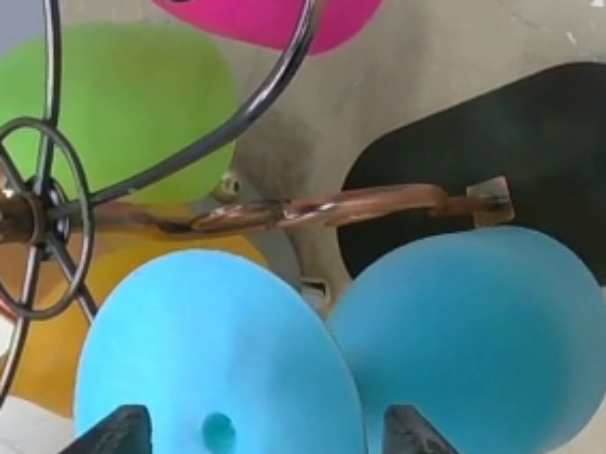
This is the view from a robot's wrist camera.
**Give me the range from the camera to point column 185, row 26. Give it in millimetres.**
388 millimetres

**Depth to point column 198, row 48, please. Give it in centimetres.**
37.6 centimetres

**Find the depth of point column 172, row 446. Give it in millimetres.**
173 millimetres

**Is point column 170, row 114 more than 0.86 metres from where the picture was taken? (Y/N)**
N

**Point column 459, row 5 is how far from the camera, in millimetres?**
499 millimetres

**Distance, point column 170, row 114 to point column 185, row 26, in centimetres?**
5.3 centimetres

